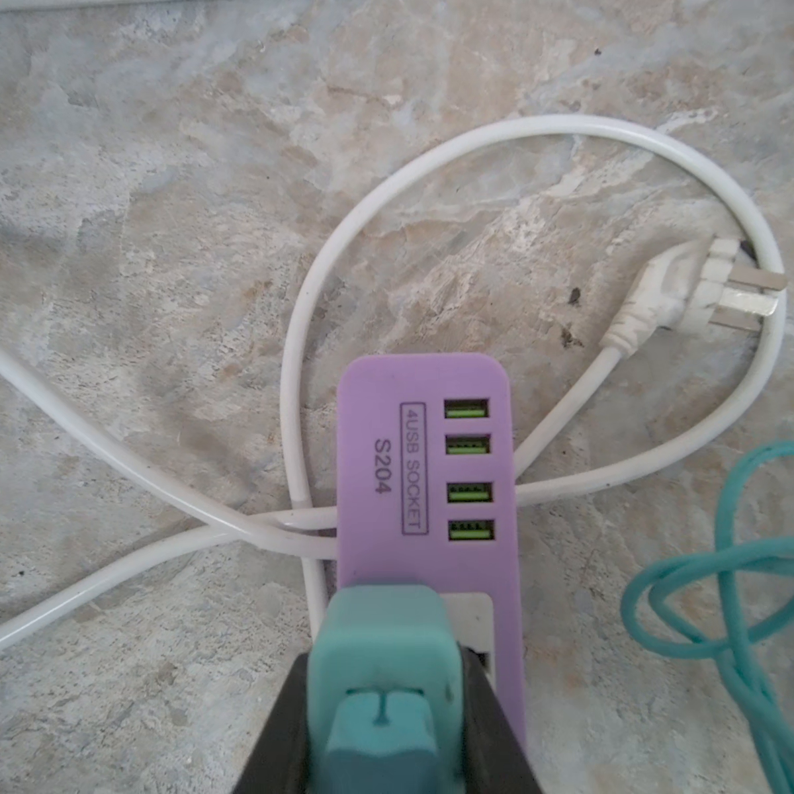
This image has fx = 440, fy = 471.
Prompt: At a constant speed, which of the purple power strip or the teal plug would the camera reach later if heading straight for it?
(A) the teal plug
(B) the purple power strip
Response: B

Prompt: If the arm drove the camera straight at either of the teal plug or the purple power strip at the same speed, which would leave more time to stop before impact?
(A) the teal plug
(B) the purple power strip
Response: B

